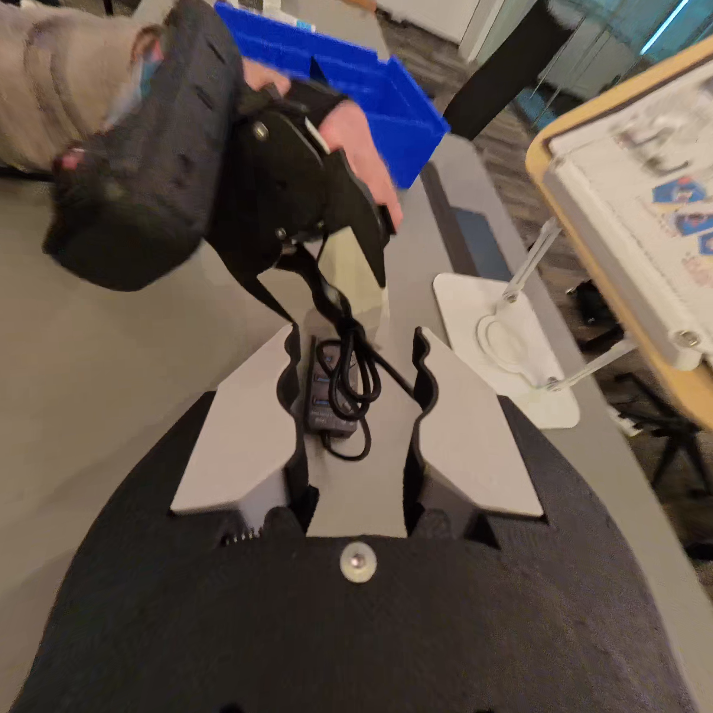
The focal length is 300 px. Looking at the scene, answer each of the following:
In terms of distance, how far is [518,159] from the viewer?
2900 mm

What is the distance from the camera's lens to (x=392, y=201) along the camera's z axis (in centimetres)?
18.3

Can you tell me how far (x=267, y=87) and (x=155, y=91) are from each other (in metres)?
0.055

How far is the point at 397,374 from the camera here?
0.542 feet

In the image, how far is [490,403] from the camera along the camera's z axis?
88 millimetres

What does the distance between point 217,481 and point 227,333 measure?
247mm

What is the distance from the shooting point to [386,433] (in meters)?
0.291

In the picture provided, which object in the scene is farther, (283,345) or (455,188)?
(455,188)

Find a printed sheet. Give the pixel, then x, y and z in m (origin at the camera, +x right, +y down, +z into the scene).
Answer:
(625,185), at (0.229, -0.146, 0.255)

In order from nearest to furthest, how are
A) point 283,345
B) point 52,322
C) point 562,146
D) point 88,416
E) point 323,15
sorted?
1. point 283,345
2. point 88,416
3. point 52,322
4. point 562,146
5. point 323,15

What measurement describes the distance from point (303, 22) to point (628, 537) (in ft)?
5.265

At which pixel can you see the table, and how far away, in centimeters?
(116,366), 24.5 centimeters

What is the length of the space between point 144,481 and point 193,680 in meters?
0.040

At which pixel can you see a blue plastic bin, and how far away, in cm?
[347, 77], 50.3 cm

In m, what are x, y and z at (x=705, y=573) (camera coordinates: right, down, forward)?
(1.523, 0.945, 1.304)

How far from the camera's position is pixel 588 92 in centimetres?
422.4

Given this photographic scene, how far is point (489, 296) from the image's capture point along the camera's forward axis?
43.7 cm

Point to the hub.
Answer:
[328, 405]

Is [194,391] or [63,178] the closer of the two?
[63,178]

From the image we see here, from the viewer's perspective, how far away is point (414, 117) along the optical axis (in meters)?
0.482

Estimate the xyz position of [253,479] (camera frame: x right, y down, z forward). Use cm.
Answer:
(-2.3, 2.7, 6.7)
